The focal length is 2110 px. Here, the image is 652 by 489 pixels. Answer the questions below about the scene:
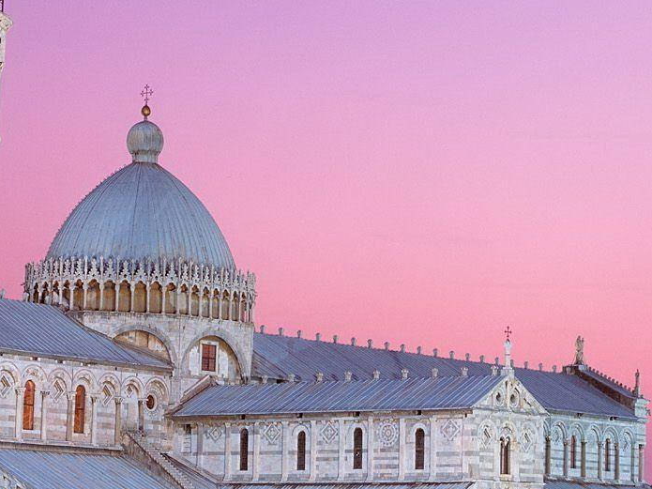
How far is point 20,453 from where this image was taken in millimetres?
76791

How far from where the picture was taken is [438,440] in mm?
77787

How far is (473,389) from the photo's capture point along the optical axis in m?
78.3

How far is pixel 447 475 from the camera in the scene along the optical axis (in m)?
77.3

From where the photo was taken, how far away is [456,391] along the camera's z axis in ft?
258

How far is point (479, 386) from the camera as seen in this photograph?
7838cm
